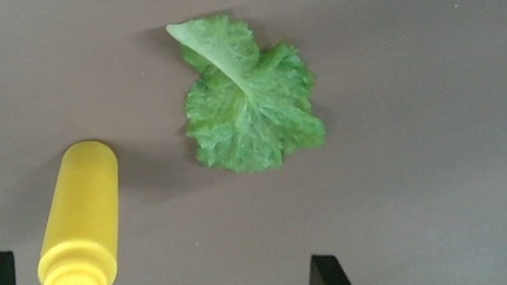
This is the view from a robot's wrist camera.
Which direction, left or right, is a sideways-moving arm going if it passes over the green lettuce leaf at column 250, row 117 before the yellow squeeze bottle at column 77, row 263?
(1) right
(2) left
(2) left
In image coordinates where y increases downward, which object has the bigger y value: the yellow squeeze bottle at column 77, row 263 or the green lettuce leaf at column 250, row 117?
(1) the green lettuce leaf
(2) the yellow squeeze bottle
(2) the yellow squeeze bottle
